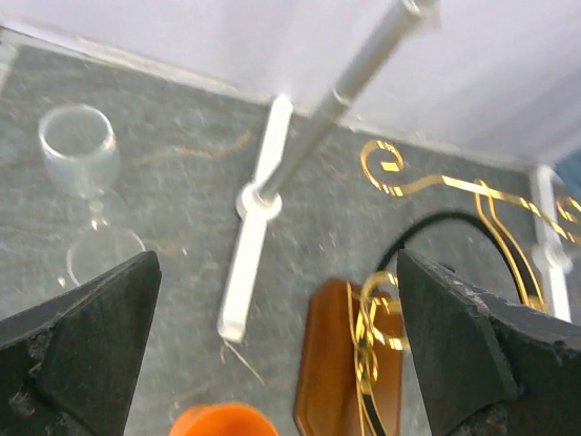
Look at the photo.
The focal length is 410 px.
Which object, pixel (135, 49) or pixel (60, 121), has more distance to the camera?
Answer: Farther: pixel (135, 49)
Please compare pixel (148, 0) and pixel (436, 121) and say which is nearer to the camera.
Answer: It's pixel (148, 0).
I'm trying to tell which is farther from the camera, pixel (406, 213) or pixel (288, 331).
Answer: Pixel (406, 213) is farther.
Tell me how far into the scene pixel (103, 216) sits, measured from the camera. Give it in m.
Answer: It's 0.508 m away.
